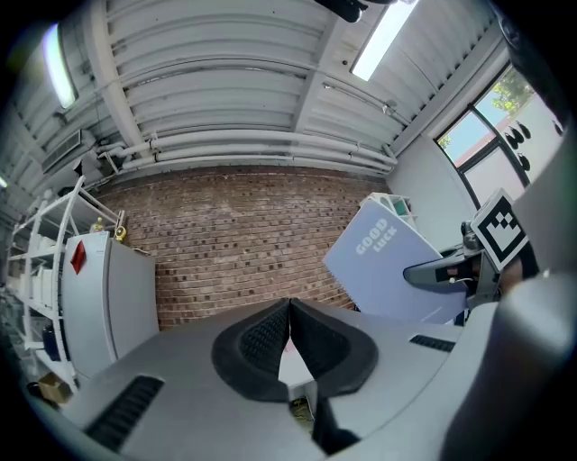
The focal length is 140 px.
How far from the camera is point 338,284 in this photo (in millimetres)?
1259

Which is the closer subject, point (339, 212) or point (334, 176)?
point (339, 212)

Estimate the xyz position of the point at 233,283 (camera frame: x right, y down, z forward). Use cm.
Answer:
(-45.7, 42.8, 102.6)

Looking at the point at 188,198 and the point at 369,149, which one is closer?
the point at 188,198

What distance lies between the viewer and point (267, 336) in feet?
0.244

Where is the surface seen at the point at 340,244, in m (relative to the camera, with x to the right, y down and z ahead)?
(0.109, 0.029, 0.279)

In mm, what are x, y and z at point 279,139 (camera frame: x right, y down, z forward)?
(-104, -953, 1251)

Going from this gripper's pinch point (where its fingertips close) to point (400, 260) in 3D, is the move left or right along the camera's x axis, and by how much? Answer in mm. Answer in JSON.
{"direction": "right", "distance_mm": 178}

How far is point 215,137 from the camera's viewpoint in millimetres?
1040

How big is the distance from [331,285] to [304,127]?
175.3 cm

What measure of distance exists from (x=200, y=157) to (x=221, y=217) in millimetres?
710

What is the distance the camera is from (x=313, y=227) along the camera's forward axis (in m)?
1.424

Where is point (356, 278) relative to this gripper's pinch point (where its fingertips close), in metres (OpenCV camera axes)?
(0.128, 0.043, 0.140)

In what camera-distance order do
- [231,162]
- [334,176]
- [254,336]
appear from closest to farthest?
1. [254,336]
2. [231,162]
3. [334,176]

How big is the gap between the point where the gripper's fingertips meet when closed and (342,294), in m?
1.365

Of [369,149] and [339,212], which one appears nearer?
[339,212]

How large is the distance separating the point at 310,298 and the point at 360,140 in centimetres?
240.2

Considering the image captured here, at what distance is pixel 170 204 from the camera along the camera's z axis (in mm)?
1102

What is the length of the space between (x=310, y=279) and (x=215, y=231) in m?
0.967

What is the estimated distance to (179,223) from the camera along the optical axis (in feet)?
3.507

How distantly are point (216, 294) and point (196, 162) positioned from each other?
1446 mm

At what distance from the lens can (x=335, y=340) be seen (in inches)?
2.33

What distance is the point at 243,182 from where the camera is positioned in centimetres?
141.4

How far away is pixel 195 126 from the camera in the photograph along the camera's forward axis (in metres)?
1.157

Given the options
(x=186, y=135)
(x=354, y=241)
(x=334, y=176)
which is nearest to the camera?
(x=354, y=241)

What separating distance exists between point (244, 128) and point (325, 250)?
172.5 cm

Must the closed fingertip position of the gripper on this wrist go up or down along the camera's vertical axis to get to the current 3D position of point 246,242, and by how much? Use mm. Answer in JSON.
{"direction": "down", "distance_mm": 52}
